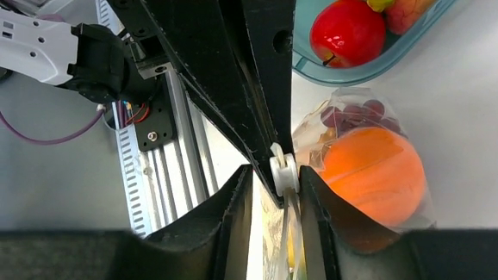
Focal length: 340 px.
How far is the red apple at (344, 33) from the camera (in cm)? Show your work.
Physical size ≈ 7.9 cm
Edges: (311, 45), (383, 21)
Size in the image = sqrt((383 - 311)^2 + (45 - 21)^2) = 76 px
Depth = focal length * physical size / size in the image = 340 * 7.9 / 76 = 35.3 cm
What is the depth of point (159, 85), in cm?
51.6
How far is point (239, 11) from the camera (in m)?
0.110
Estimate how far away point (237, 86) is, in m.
0.122
